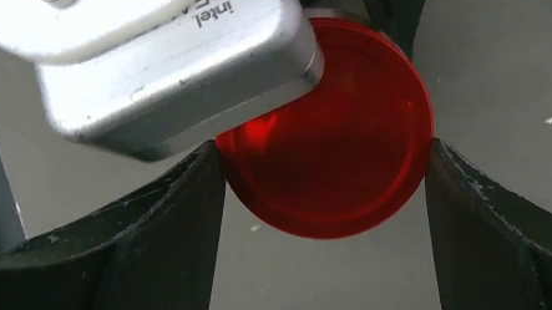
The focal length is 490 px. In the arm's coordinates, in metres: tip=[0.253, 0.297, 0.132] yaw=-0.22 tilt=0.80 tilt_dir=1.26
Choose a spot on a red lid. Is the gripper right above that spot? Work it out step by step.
Red lid: at (333, 162)
Going straight down, the gripper lands at: (327, 152)
Gap right in the image: about 0.000 m
Gap up in the image: about -0.002 m
Image right, in the arm's axes = (cos(yaw), sin(yaw)) = (cos(-0.22), sin(-0.22)) = (0.976, -0.218)
Image up, in the arm's axes = (-sin(yaw), cos(yaw)) = (0.218, 0.976)
Move = gap right * image right + gap up * image up = 0.000 * (0.976, -0.218) + (-0.002) * (0.218, 0.976) = (0.000, -0.002) m
New position = tip + move = (0.253, 0.297) + (0.000, -0.002) = (0.253, 0.295) m
Distance to move = sqrt(0.000^2 + (-0.002)^2) = 0.002 m
Lined up (within 0.02 m)? 0.002 < 0.02, so yes
